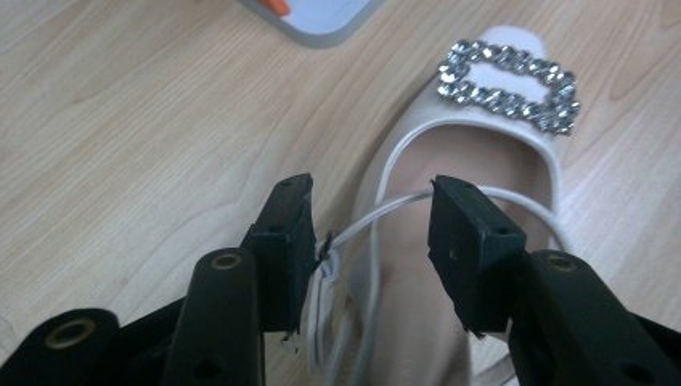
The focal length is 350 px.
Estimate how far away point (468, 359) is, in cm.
15.0
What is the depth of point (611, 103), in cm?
18.5
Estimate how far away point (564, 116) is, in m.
0.138
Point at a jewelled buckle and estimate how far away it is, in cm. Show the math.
Pixel: (551, 116)
Edges: (442, 61), (578, 105)
Size in the image = √((578 − 442)² + (105 − 61)²) = 143 px
Real size ≈ 5.8 cm
Distance = focal length × real size / size in the image = 350 × 5.8 / 143 = 14.2 cm
